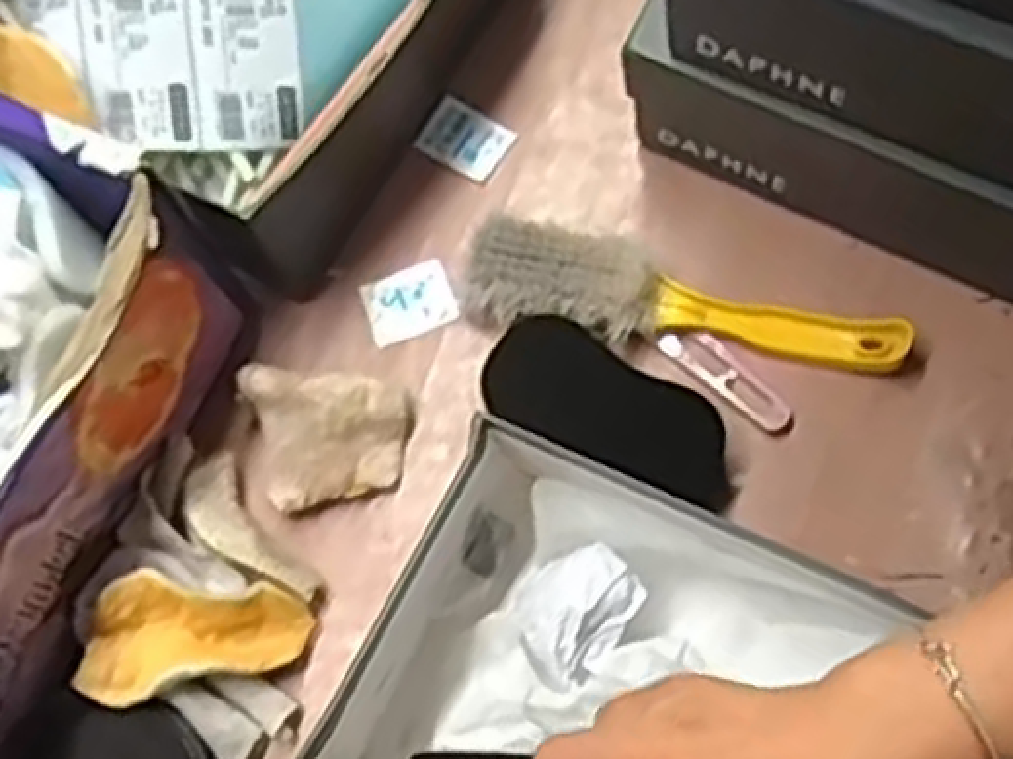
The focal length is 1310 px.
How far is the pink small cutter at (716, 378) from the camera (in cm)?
68.1
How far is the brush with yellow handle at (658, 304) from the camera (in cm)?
67.1
